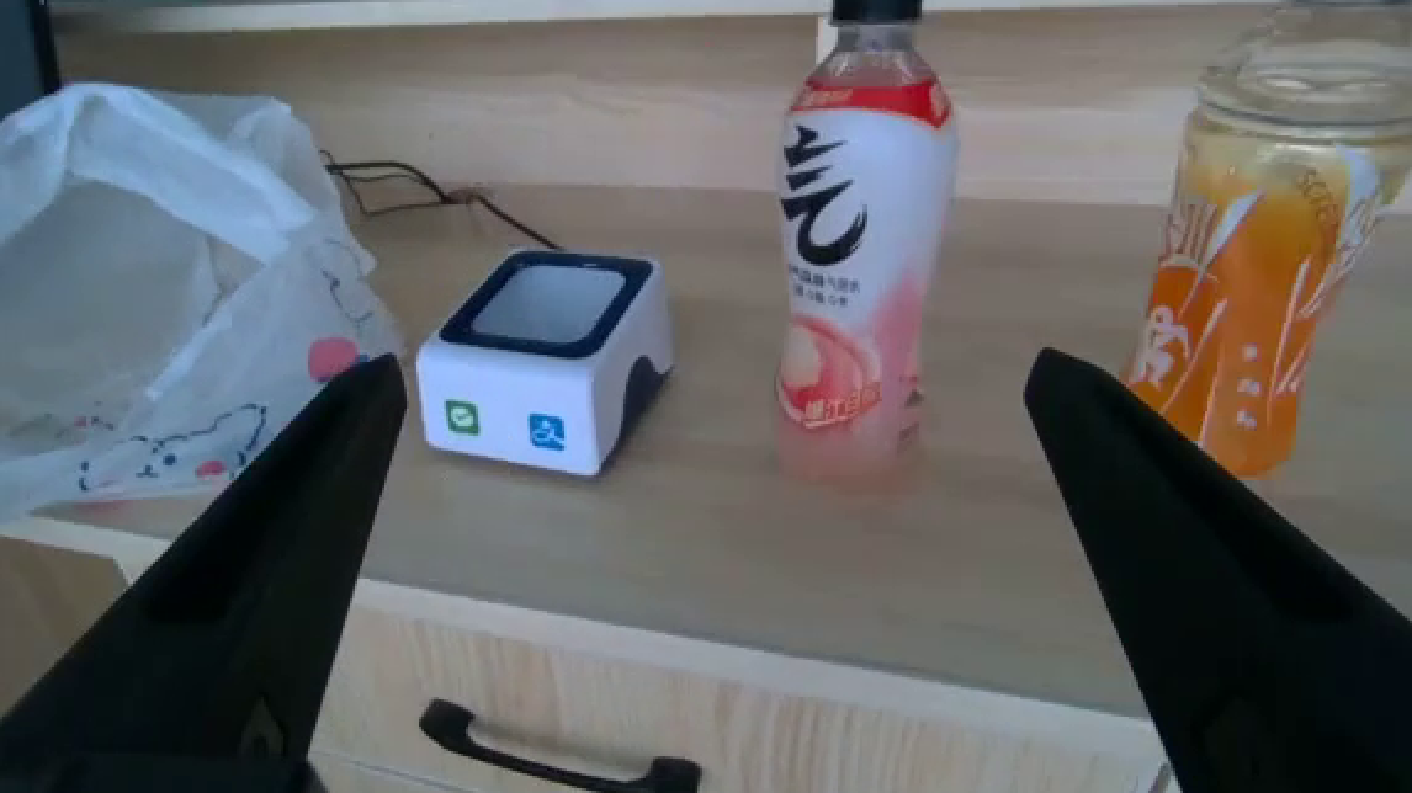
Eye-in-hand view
Input: I need the actual distance from the bottle at x=1319, y=94 to the white barcode scanner box at x=548, y=360, not the on-screen one.
Output: 295mm
Input: Is the bottle at x=1319, y=94 or is the white barcode scanner box at x=548, y=360 the farther one from the camera?
Output: the white barcode scanner box
Input: the white barcode scanner box at x=548, y=360, width
Output: 124mm
